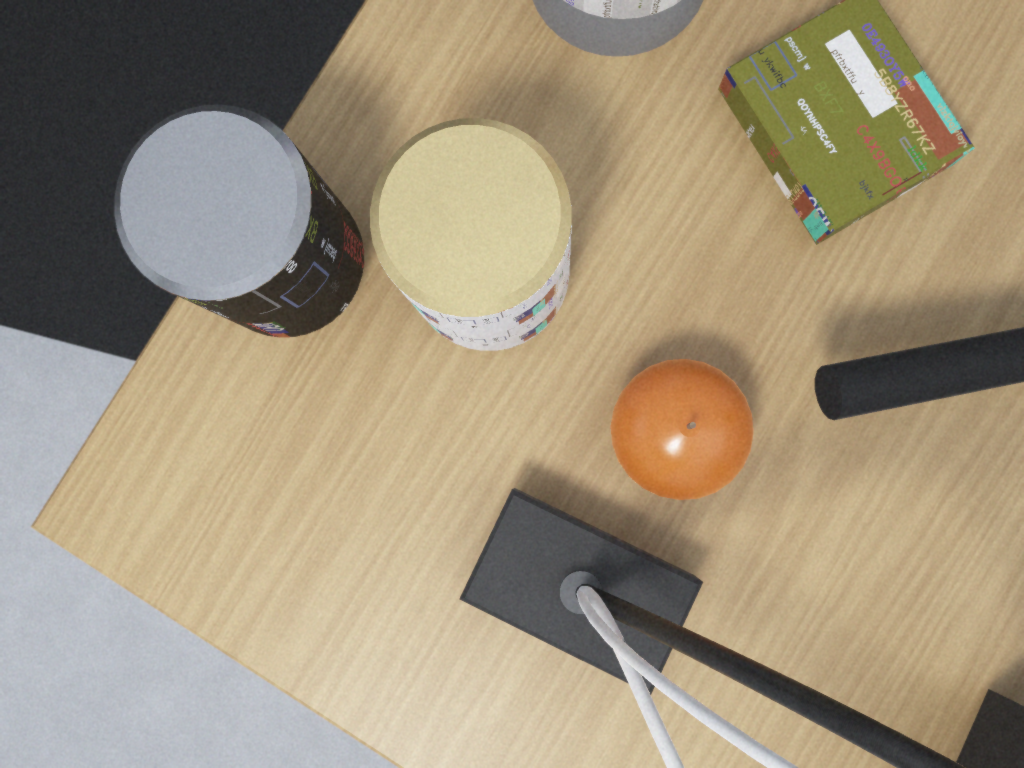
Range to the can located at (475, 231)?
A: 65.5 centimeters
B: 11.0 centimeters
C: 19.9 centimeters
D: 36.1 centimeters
D
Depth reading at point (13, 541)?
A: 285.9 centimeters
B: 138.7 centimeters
B
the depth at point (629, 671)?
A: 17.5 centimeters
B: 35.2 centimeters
B
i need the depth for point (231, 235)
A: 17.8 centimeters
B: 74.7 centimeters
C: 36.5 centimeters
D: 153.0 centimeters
C
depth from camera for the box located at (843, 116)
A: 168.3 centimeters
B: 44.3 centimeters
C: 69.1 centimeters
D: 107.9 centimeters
B
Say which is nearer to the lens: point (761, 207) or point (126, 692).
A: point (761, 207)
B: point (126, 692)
A
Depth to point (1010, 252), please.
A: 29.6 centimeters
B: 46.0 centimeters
B
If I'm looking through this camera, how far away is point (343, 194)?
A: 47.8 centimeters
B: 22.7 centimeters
A
